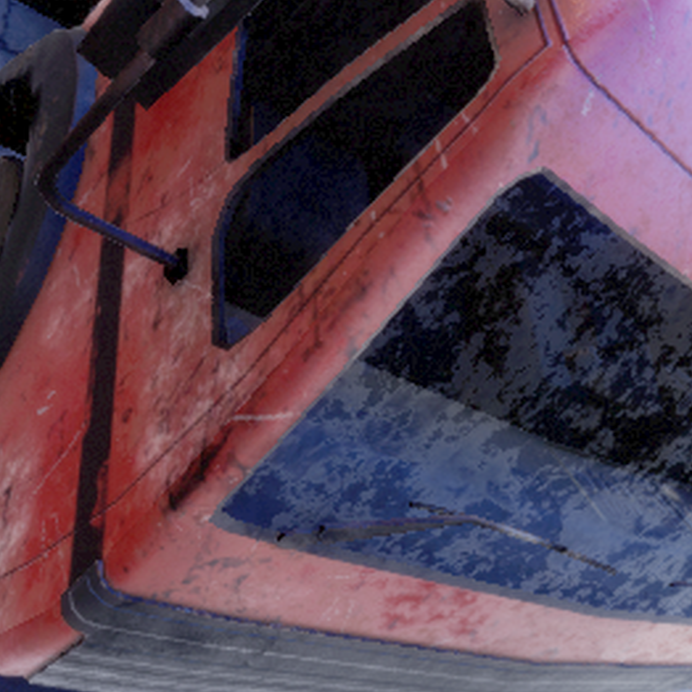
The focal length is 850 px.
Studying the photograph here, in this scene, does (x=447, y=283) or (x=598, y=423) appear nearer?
(x=447, y=283)

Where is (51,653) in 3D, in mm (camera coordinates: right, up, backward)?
(-641, -662, -1966)

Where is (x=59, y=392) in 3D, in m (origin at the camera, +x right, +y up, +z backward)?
(-0.72, -0.10, -2.20)

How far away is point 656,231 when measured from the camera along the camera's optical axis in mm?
1516

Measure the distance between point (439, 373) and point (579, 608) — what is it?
1279mm

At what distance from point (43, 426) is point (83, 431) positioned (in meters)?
0.23

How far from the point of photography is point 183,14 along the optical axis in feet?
4.23

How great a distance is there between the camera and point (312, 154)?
2634mm

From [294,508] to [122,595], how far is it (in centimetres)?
38

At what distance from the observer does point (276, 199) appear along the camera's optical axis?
7.99 ft

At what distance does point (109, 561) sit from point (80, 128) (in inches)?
33.7

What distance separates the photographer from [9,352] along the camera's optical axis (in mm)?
2550

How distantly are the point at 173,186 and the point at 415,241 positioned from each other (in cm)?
90

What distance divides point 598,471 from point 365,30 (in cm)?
163

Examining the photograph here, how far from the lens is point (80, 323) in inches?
87.8

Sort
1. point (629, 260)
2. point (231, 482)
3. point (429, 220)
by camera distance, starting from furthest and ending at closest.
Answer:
point (629, 260), point (231, 482), point (429, 220)

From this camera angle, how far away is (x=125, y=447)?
6.08ft

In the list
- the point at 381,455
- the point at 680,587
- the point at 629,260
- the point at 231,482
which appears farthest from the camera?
the point at 629,260

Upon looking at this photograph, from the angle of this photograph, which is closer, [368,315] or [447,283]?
[368,315]

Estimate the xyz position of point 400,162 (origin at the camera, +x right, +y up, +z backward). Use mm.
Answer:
(215, 727, -3223)

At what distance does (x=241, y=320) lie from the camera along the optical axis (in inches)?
78.4

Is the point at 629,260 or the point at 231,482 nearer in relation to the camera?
the point at 231,482

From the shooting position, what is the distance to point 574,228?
4025 mm
